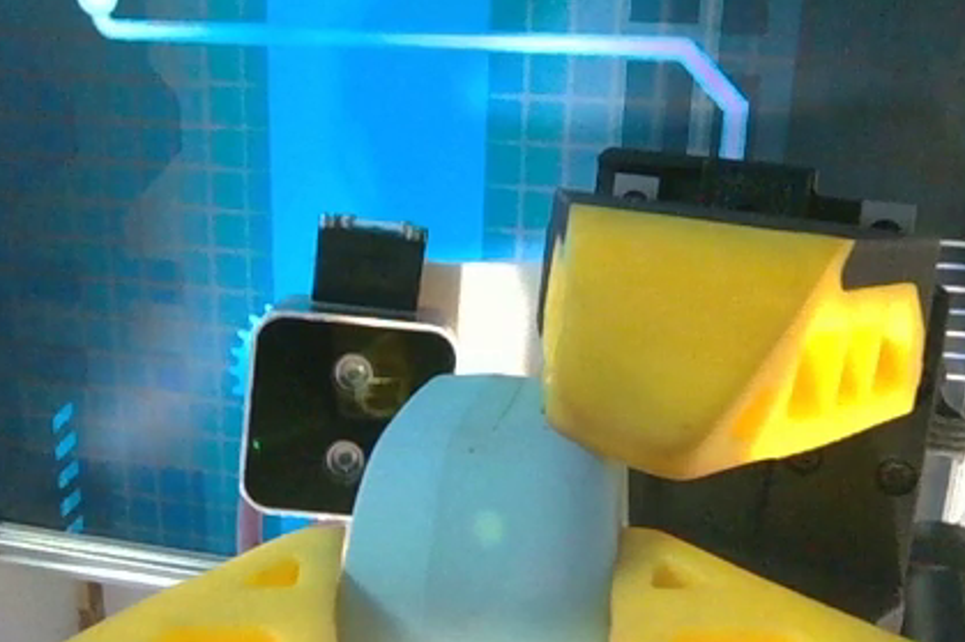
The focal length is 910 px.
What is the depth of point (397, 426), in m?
0.093
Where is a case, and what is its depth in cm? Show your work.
Position in the image: (477, 537)
Edges: (343, 577), (609, 592)
Size in the image = √((609 - 343)² + (592 - 577)²) = 266 px
True size ≈ 2.4 cm
Depth = focal length · true size / size in the image = 910 · 2.4 / 266 = 8.2 cm
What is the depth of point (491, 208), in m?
0.762
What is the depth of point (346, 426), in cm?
17.7
